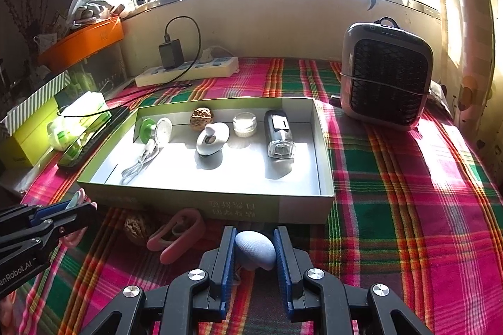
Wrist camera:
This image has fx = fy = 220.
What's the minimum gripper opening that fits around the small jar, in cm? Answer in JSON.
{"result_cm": 3}

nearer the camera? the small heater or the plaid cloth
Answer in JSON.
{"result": "plaid cloth"}

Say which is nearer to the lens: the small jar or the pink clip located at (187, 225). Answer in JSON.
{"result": "pink clip"}

